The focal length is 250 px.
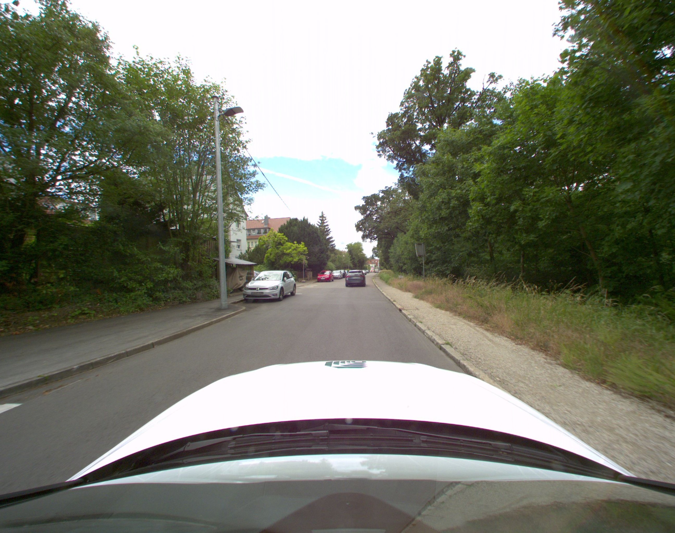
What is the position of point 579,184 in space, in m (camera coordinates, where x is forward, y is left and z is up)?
(6.99, -6.57, 2.19)

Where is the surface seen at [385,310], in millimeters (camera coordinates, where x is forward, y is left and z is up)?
(9132, -1562, -1620)

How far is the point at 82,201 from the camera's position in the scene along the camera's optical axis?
7.60m

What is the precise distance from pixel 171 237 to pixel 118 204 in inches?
108

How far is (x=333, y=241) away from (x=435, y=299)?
62.5 m

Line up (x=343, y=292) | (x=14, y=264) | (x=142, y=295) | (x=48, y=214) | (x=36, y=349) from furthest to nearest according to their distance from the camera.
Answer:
1. (x=343, y=292)
2. (x=142, y=295)
3. (x=48, y=214)
4. (x=14, y=264)
5. (x=36, y=349)

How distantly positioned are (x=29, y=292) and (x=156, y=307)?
3.00 meters

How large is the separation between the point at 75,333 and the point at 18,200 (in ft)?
12.1

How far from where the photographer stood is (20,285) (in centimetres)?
687

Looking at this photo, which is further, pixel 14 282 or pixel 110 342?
pixel 14 282

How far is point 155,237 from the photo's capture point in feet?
36.5

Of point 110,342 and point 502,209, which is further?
point 502,209

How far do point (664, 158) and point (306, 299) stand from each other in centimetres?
1149

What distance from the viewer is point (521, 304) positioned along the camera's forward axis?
19.1ft

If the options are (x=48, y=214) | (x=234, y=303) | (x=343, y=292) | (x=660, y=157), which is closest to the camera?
(x=660, y=157)

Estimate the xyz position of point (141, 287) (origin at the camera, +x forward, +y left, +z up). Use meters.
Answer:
(9.18, 7.30, -0.80)

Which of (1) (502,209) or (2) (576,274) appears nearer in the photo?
(1) (502,209)

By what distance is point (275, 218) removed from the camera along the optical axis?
55.1m

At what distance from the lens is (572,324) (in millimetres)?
3870

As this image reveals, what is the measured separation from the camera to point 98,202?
7255 millimetres

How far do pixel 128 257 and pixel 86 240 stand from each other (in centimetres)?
173

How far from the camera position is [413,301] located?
10707 mm

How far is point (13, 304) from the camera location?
624cm
